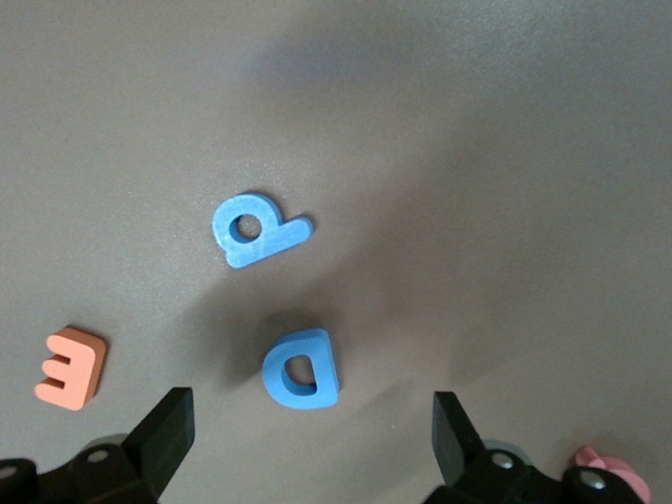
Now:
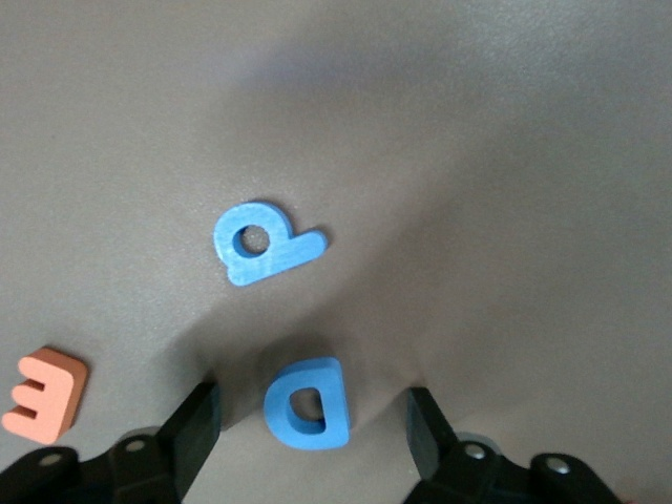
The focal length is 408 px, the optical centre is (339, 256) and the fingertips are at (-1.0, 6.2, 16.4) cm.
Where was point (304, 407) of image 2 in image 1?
[298, 372]
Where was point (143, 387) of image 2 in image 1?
[156, 359]
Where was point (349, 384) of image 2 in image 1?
[336, 352]
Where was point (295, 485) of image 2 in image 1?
[293, 441]
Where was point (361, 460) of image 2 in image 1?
[350, 418]
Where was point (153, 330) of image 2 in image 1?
[163, 309]
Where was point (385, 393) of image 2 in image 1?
[370, 358]
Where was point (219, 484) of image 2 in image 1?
[226, 442]
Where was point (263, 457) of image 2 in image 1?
[263, 416]
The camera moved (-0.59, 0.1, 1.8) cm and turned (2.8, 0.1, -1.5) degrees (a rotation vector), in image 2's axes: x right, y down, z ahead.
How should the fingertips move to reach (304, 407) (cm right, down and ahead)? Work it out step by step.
In image 1: (298, 372)
Lens distortion: small
With the camera's turn undone = (298, 372) rotated by (-2.8, -0.1, 1.5) degrees = (293, 393)
Shift in y = 393 − 407 = -14 px
Pixels from centre = 393 − 256 = 137 px
Depth = (focal length × move down − pixels from centre × move ahead) / shift = (408 × 0.1 − 137 × 1.8) / (-14) = (40.8 − 246.6) / (-14) = -205.8 / (-14) = 14.7 cm
Right of the camera = (x − centre x) × depth / focal length = (304 − 339) × 14.7 / 408 = -1.3 cm
Down from the camera = (y − centre y) × depth / focal length = (407 − 256) × 14.7 / 408 = 5.4 cm
From the fingertips = (right, down, depth) − fingertips = (-1.3, 5.4, 14.7) − (-1.0, 6.2, 16.4) = (-0.3, -0.8, -1.7) cm
Between the fingers? yes
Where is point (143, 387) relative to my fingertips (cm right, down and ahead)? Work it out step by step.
In image 1: (156, 359)
Lens distortion: small
With the camera's turn undone = (156, 359) rotated by (-2.8, -0.1, 1.5) degrees = (150, 376)
Shift in y = 376 − 387 = -11 px
Pixels from centre = 376 − 256 = 120 px
Depth = (focal length × move down − pixels from centre × move ahead) / shift = (408 × 0.1 − 120 × 1.8) / (-11) = (40.8 − 216) / (-11) = -175.2 / (-11) = 15.9 cm
Right of the camera = (x − centre x) × depth / focal length = (143 − 339) × 15.9 / 408 = -7.6 cm
Down from the camera = (y − centre y) × depth / focal length = (387 − 256) × 15.9 / 408 = 5.1 cm
From the fingertips = (right, down, depth) − fingertips = (-7.6, 5.1, 15.9) − (-1.0, 6.2, 16.4) = (-6.6, -1.1, -0.5) cm
Between the fingers? no
